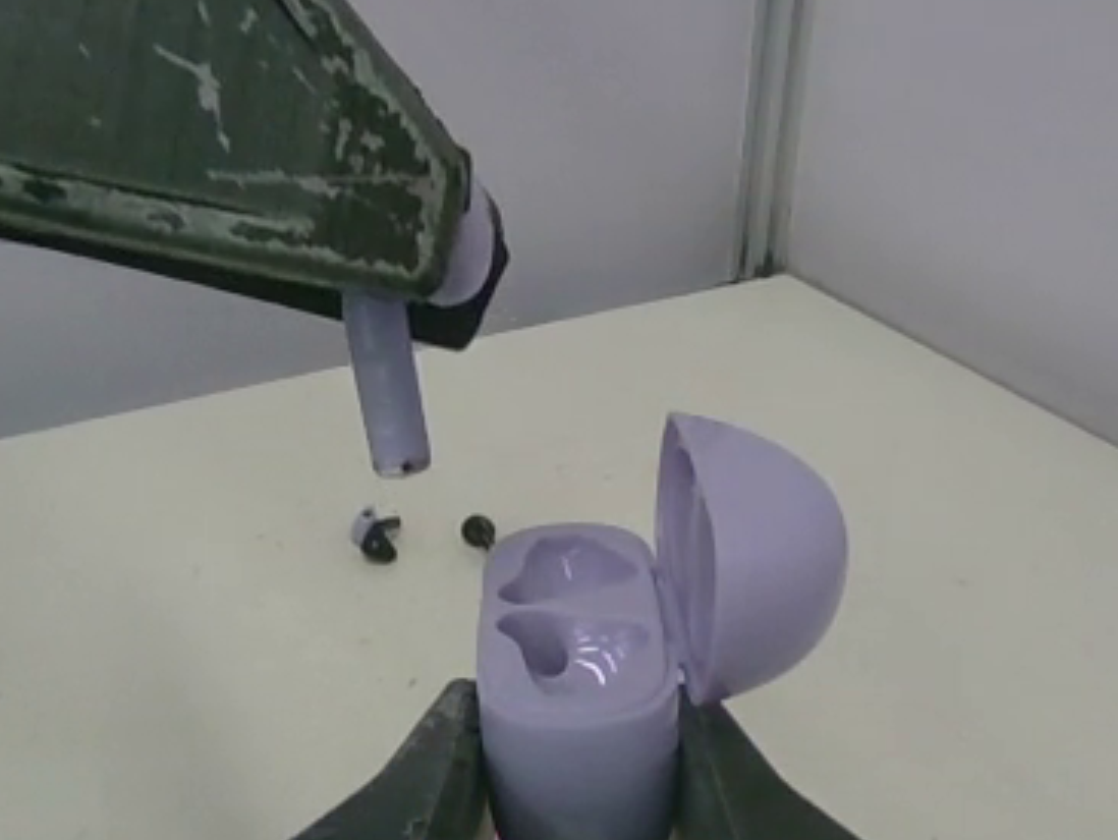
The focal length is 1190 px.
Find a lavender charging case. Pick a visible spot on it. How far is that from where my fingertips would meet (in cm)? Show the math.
Where the fingertips would meet: at (585, 711), depth ≈ 14.9 cm
Lavender charging case: at (603, 624), depth ≈ 12.3 cm
Forward = object depth - fingertip depth = 12.3 - 14.9 = -2.6 cm
Right of the fingertips ≈ 0.2 cm
Down from the fingertips ≈ -1.2 cm
Straight-line distance = sqrt(forward^2 + right^2 + down^2) = sqrt((-2.6)^2 + 0.2^2 + (-1.2)^2) = 2.9 cm
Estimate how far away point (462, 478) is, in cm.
61.3
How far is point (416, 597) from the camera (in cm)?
52.8
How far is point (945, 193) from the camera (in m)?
0.764
